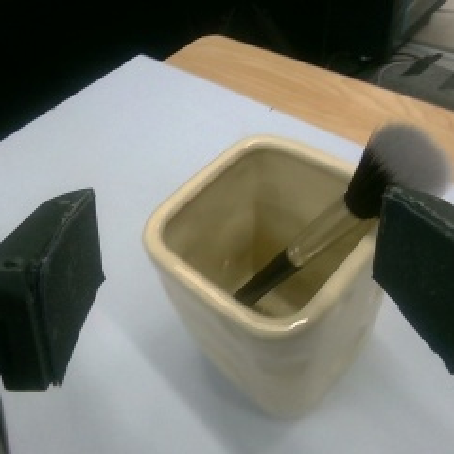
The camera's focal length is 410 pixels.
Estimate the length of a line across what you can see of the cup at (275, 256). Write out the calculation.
Real size ~ 11.1 cm
Edge pixels: (202, 168), (356, 353)
Apparent size = sqrt((356 - 202)**2 + (353 - 168)**2) = 241 px
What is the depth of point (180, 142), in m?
0.369
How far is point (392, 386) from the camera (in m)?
0.213
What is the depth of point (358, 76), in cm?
151.8
